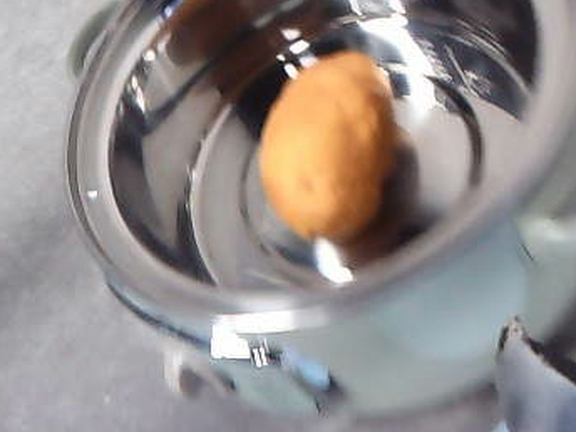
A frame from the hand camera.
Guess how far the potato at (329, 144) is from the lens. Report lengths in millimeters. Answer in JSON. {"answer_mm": 346}
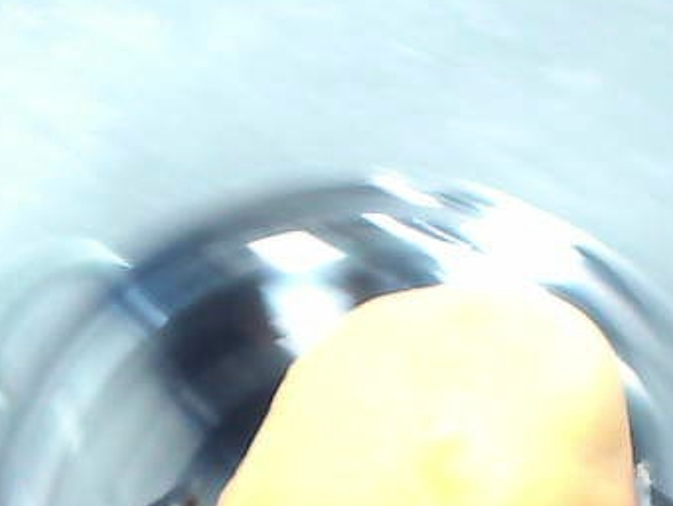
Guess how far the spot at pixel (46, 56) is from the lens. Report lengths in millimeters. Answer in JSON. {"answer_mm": 570}
